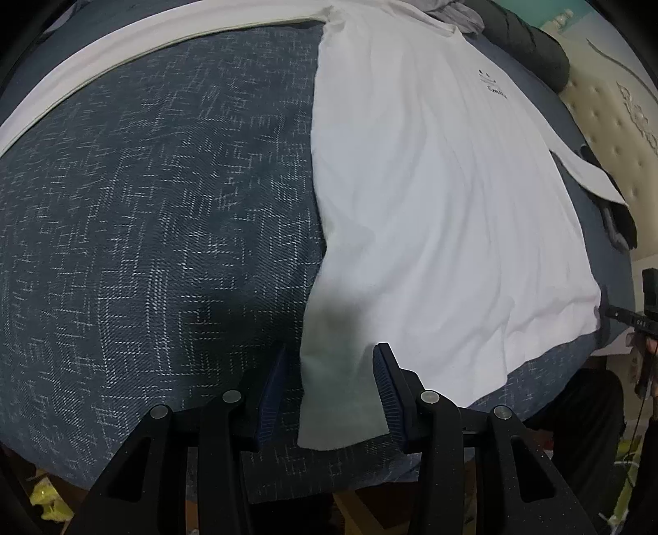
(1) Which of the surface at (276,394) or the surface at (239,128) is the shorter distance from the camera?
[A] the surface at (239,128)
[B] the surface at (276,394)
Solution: B
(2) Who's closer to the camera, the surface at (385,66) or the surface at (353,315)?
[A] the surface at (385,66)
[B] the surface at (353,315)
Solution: B
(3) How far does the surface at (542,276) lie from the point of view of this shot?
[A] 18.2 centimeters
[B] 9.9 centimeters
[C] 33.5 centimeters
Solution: A
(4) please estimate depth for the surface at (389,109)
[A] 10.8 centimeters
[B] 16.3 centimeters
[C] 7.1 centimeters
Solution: B
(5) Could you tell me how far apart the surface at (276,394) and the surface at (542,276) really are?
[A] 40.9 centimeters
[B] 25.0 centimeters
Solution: B
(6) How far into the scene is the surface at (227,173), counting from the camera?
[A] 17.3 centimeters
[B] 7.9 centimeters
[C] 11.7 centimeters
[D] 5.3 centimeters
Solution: C
